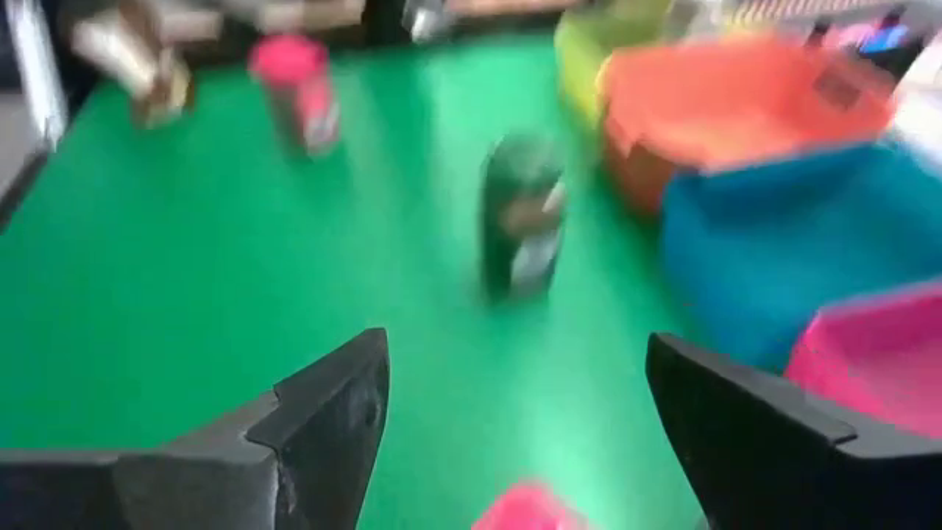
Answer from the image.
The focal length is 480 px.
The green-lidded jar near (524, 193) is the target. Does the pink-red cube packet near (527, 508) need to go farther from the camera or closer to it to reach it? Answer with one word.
farther
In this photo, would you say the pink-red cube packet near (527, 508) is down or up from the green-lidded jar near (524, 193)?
down
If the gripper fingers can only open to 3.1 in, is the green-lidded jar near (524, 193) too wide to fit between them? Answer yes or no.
No.
